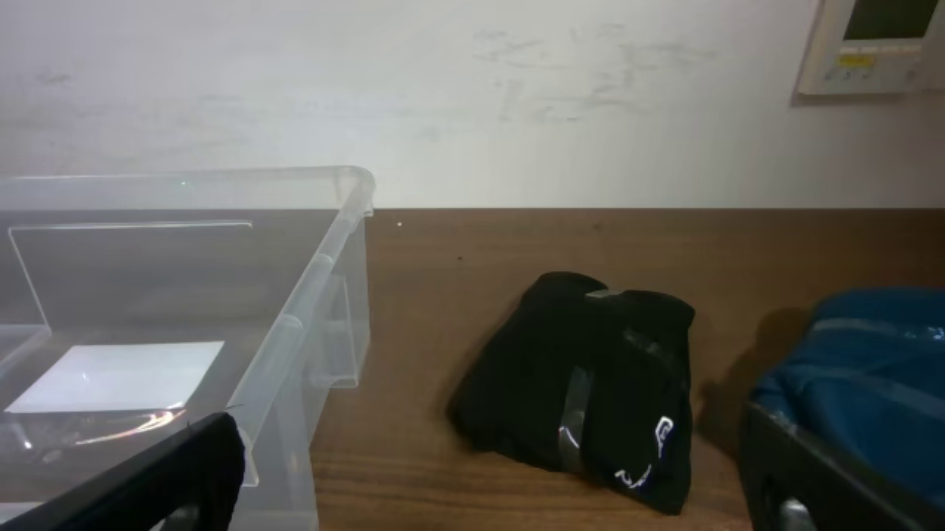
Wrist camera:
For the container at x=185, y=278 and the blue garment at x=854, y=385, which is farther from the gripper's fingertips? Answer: container
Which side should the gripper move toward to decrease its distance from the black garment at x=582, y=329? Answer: right
